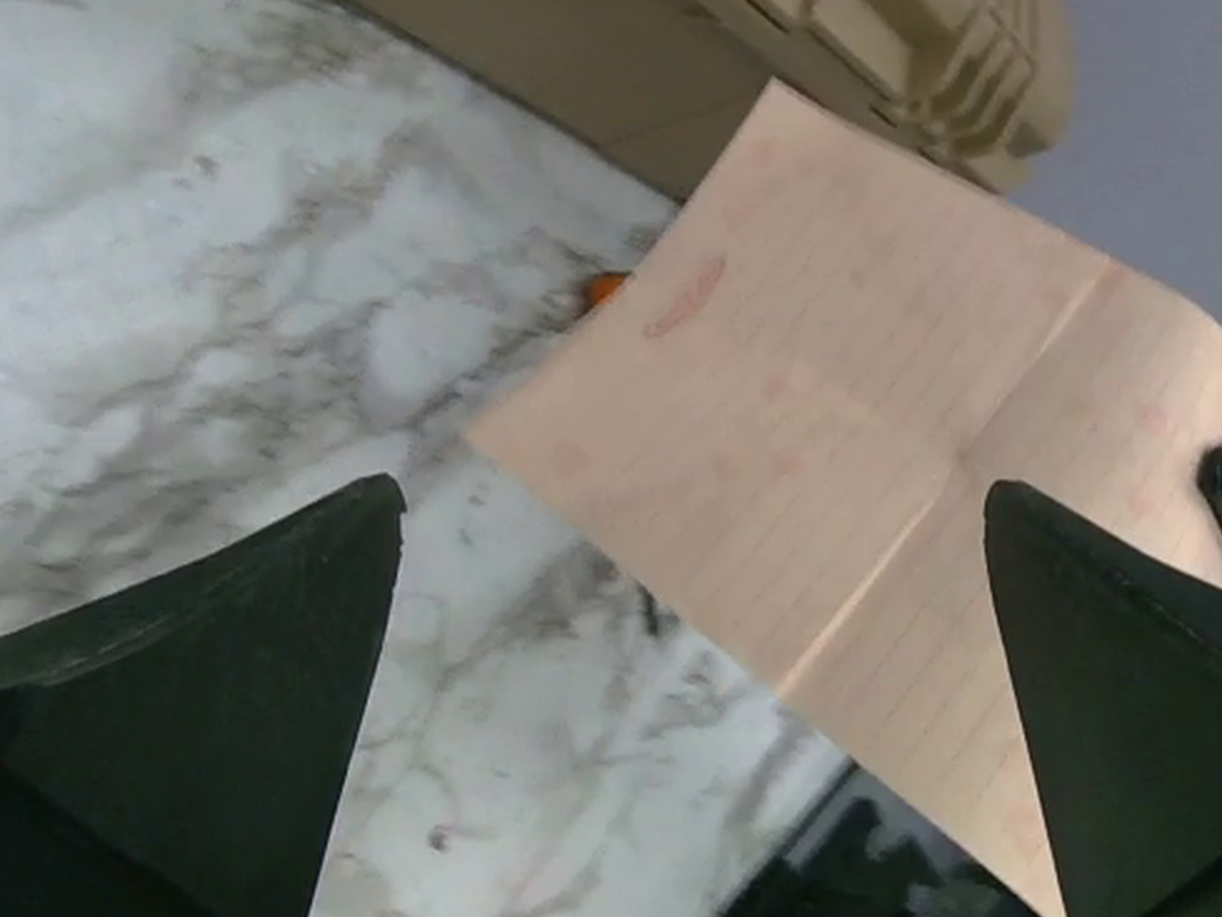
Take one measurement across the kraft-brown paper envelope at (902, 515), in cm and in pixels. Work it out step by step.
Physical size ≈ 13.5 cm
Opposite edges: (766, 680), (1114, 261)
Size in pixels = √((1114 − 766)² + (680 − 261)²) = 545 px
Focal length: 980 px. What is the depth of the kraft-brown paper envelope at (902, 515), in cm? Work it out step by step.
Depth = focal length × physical size / size in pixels = 980 × 13.5 / 545 = 24.3 cm
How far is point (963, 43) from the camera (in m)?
0.383
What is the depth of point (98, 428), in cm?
31.6
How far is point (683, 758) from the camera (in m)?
0.519
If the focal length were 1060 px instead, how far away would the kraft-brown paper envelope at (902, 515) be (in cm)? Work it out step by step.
Depth = focal length × physical size / size in pixels = 1060 × 13.5 / 545 = 26.3 cm
